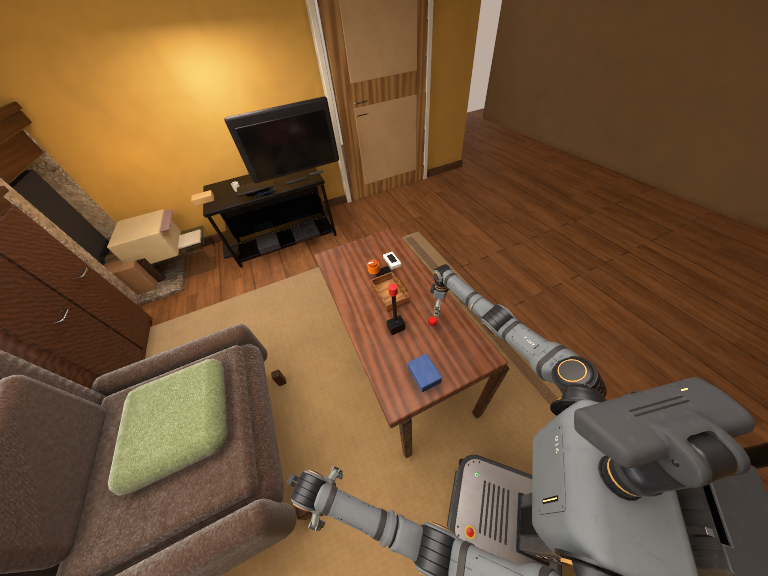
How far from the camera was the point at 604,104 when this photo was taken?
11.715 feet

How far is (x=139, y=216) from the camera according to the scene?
2.791m

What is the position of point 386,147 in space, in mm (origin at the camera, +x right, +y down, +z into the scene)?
(32, -1795, 3453)

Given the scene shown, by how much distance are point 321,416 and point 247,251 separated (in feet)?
6.828

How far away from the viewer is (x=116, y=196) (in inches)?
106.20

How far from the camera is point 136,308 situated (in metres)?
2.400

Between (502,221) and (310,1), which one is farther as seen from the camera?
(502,221)

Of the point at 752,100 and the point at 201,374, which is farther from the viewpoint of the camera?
the point at 752,100

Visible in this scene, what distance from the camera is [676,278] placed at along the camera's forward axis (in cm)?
242.4

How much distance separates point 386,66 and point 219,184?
2.171m

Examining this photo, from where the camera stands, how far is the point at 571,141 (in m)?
4.116

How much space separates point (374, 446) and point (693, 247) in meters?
3.536

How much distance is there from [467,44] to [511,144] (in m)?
1.917

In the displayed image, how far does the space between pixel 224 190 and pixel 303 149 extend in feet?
3.181

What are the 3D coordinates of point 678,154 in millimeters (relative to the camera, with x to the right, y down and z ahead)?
(3384, -1534, 3106)

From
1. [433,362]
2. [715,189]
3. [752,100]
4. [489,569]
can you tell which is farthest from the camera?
[715,189]

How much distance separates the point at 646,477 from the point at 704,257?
344.4 centimetres

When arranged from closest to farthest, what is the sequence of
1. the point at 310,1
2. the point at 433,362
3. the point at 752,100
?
1. the point at 433,362
2. the point at 310,1
3. the point at 752,100

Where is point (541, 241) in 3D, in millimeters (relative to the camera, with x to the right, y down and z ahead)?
(1688, -498, 2897)

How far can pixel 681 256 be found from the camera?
102.11 inches

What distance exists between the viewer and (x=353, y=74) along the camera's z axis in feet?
9.172

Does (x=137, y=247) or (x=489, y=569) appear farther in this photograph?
(x=137, y=247)

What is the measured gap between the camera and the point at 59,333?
164.3 cm
